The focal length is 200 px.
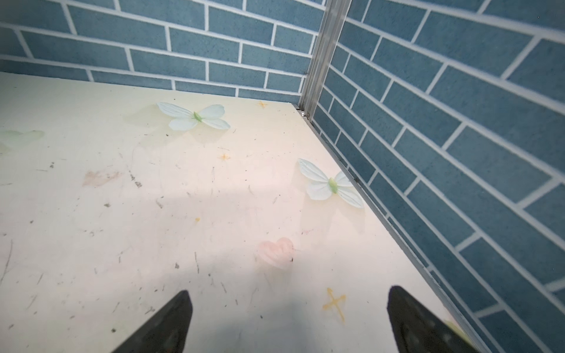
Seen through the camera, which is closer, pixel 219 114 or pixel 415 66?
pixel 415 66

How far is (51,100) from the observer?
267mm

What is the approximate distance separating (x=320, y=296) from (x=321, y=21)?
1.580ft

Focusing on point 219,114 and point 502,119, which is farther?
point 219,114

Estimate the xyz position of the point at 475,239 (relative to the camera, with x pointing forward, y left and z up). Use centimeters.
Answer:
(25.0, -23.7, -6.3)

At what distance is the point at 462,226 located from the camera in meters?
0.262

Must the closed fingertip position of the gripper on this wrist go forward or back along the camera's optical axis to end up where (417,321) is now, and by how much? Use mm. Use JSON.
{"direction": "back", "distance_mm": 23}

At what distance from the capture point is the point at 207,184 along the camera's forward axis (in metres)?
0.238

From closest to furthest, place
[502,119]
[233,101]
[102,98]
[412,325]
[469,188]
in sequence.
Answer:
[412,325] < [502,119] < [469,188] < [102,98] < [233,101]

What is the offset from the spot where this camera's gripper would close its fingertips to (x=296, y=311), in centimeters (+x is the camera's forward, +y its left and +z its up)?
(7.5, -0.9, -5.0)

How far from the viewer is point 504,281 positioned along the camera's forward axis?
231 millimetres

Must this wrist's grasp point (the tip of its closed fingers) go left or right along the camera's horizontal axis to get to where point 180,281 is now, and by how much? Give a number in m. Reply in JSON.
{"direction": "left", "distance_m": 0.085}

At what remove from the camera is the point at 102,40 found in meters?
0.320

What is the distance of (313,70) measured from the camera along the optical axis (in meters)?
0.474

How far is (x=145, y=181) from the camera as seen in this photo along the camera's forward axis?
218 millimetres

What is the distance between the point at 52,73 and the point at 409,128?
1.903 ft

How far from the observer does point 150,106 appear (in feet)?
1.036

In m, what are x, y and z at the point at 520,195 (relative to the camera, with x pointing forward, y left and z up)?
(0.212, -0.250, -0.010)

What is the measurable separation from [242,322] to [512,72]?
1.142 ft

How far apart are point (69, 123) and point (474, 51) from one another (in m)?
0.499

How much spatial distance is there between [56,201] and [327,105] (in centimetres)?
46.7

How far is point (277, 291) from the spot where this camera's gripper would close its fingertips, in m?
0.090

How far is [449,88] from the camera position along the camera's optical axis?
26.0cm

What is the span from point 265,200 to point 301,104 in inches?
13.93

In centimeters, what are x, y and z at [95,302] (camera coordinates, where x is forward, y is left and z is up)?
(13.8, 13.4, -7.6)

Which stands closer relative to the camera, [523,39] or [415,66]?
[523,39]

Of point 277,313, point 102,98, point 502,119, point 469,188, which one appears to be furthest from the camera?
point 102,98
